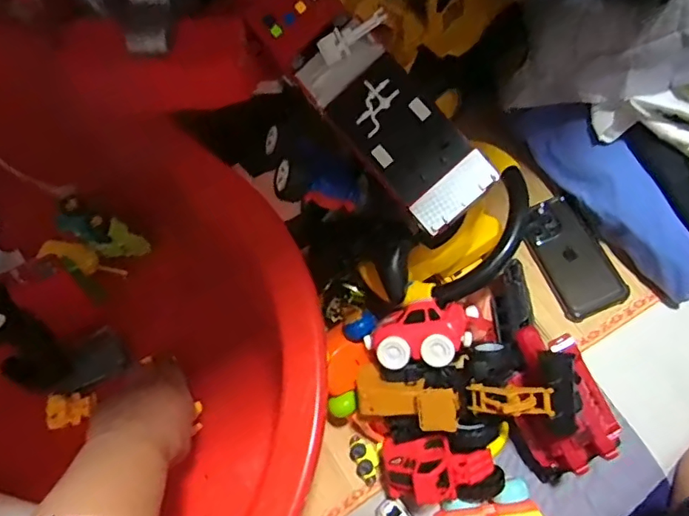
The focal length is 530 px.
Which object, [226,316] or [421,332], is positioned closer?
[421,332]

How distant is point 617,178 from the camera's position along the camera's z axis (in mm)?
552

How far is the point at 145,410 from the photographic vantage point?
476mm

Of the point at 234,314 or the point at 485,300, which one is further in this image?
the point at 234,314

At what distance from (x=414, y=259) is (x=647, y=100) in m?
0.278

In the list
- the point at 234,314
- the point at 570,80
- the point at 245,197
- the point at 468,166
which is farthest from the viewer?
the point at 234,314

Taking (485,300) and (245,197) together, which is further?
(485,300)

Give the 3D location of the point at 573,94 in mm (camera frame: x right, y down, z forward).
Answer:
(246, -176, 560)

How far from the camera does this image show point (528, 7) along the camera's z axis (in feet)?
1.768

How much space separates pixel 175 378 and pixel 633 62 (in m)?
0.541

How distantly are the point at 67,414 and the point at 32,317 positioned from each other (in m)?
0.115

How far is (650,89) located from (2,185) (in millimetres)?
782

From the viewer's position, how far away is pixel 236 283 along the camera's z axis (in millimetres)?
643

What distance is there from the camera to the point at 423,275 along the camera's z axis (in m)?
0.545

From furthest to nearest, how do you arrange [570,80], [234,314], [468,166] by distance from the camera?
[234,314] → [570,80] → [468,166]

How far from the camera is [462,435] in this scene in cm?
47.3

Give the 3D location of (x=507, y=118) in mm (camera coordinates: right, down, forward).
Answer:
(194, -165, 625)

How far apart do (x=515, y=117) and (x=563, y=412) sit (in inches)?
13.80

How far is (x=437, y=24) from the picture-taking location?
607mm

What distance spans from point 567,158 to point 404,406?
0.340m

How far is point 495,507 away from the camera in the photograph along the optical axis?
48.8 centimetres

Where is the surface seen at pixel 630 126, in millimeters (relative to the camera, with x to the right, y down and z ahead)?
(295, -136, 530)

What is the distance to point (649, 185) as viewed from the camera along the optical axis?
53.3 cm
